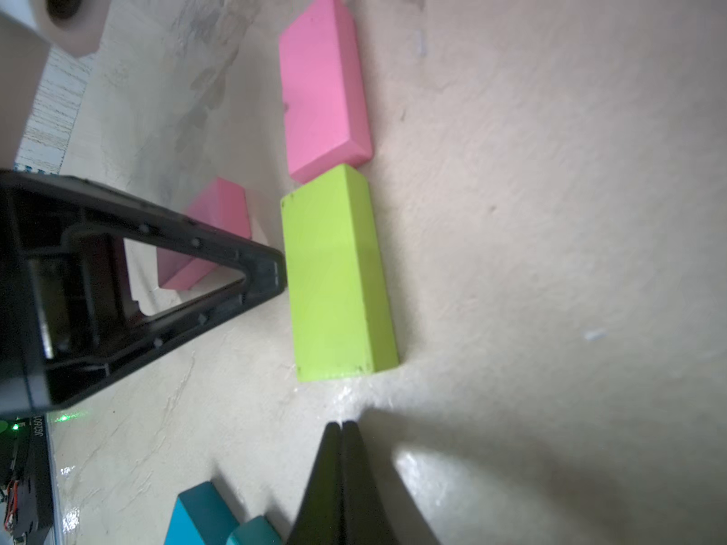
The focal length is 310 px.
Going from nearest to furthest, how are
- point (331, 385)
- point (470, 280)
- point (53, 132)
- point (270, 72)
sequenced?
point (470, 280) < point (331, 385) < point (270, 72) < point (53, 132)

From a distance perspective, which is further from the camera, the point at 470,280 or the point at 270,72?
the point at 270,72

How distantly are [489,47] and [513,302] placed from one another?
0.069m

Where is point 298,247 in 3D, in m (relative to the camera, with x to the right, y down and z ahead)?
(-0.022, -0.008, 0.103)

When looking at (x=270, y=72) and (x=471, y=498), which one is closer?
(x=471, y=498)

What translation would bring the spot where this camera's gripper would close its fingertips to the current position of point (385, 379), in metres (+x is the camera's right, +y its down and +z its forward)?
(0.013, -0.019, 0.001)

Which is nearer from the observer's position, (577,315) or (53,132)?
(577,315)

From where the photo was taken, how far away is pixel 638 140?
2.81 inches

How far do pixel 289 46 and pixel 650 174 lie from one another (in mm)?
122

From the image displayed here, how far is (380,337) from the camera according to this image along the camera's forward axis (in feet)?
0.291

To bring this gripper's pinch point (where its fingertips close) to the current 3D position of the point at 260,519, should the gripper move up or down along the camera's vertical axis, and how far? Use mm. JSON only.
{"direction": "down", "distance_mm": 36}

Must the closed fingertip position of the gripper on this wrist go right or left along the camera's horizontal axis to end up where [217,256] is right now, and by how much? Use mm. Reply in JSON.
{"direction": "left", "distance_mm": 47}

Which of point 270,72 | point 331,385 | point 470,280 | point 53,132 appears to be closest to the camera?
point 470,280

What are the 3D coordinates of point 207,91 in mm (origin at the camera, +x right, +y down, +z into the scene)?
(-97, -104, 182)

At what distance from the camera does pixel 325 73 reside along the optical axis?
0.106 m

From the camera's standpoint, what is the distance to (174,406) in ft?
0.525

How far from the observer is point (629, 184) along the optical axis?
7.1 cm

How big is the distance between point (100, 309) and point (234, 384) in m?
0.061

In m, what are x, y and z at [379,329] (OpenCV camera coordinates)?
(0.004, 0.015, 0.089)

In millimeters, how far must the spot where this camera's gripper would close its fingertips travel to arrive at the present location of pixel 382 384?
21

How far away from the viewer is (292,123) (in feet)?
0.369

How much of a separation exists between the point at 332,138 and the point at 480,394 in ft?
0.274

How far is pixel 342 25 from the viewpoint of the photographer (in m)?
0.110

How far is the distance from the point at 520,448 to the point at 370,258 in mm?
59

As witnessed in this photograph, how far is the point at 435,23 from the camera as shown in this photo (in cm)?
10.2

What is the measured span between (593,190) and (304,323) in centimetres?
8.2

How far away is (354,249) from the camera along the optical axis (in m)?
0.090
